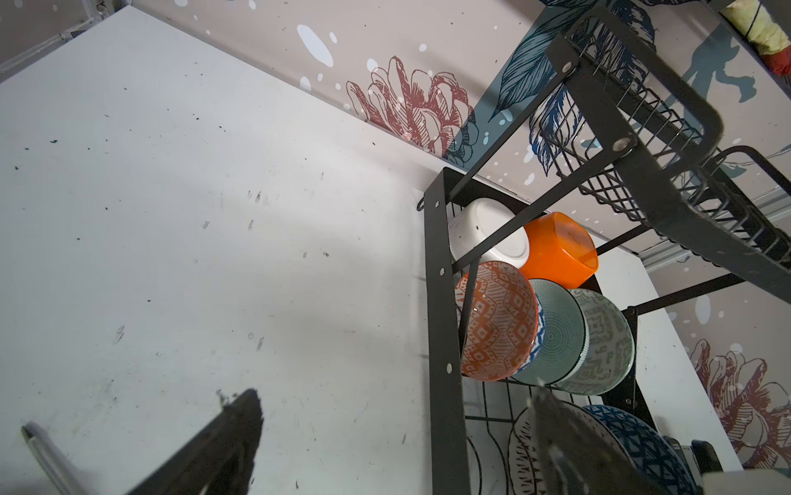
The dish rack at (647,163) sits toward which compass direction, east or west, if this photo was taken with the camera level and looking south? west
Suppose the left side of the image were blacked out. Would the part of the dish rack at (647,163) be hidden? no
In a list sorted by decreasing x-coordinate, would an object exactly at the image centre come before or after the orange plastic bowl at (564,260)? after
